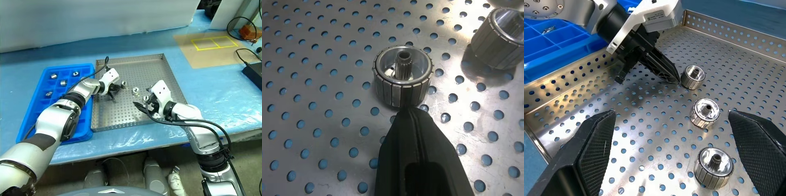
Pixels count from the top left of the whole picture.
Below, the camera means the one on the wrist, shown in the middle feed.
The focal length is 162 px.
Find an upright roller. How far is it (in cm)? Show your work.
Pixel: (403, 78)
Endpoints: (403, 45), (403, 105)
Size in pixels = 105 - 45 = 60 px
Real size: about 4.1 cm
Depth = focal length * real size / size in pixels = 162 * 4.1 / 60 = 11.1 cm
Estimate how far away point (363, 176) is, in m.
0.098
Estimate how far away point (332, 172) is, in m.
0.101
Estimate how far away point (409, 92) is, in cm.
9.6
